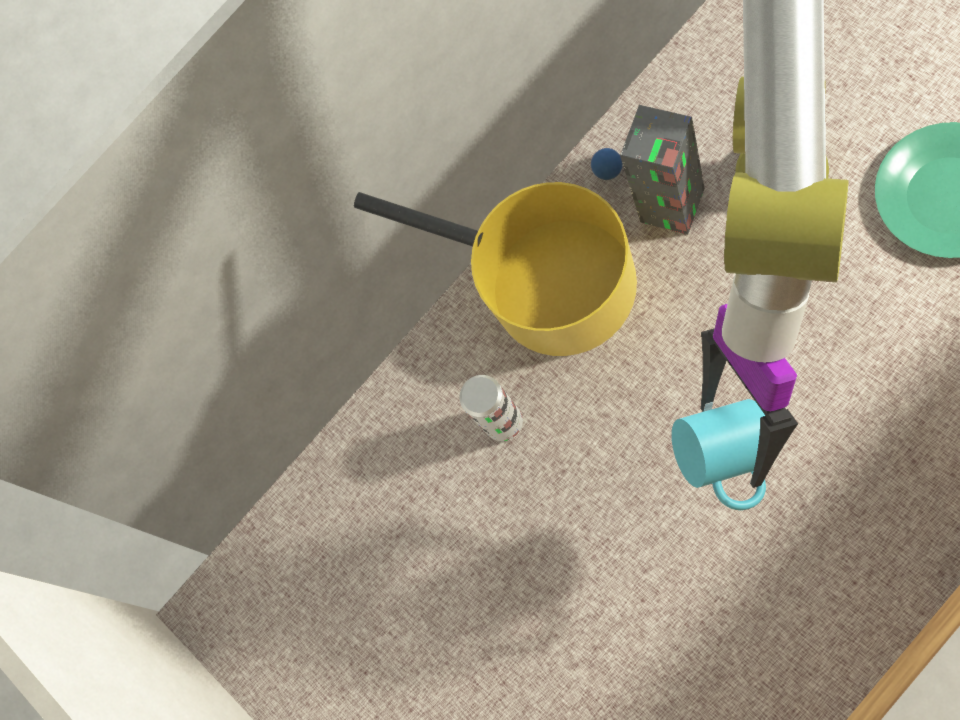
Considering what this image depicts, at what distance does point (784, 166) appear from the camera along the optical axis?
1136 millimetres

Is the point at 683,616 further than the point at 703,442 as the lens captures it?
Yes

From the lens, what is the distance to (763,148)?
1.144m

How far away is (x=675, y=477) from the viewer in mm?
1645

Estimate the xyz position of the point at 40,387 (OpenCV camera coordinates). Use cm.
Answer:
(-59.0, 3.7, 176.4)

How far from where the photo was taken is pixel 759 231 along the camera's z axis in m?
1.134

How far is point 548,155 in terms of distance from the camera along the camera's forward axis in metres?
2.472

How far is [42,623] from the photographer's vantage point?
139.1 cm

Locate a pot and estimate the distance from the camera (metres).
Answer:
(543, 264), 1.767 metres

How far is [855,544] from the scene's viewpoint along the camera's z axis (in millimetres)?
1570

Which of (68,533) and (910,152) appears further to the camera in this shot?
(68,533)

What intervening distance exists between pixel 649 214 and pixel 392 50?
0.461 metres

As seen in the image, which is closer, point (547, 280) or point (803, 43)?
point (803, 43)

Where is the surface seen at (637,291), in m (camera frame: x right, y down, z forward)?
(0.207, -0.090, 1.729)

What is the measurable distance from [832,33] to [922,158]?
0.222 meters

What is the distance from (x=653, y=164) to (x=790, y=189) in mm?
432

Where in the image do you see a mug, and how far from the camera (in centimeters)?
(719, 448), 136.2 centimeters

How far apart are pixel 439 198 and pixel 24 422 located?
0.812m

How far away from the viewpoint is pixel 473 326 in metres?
1.768
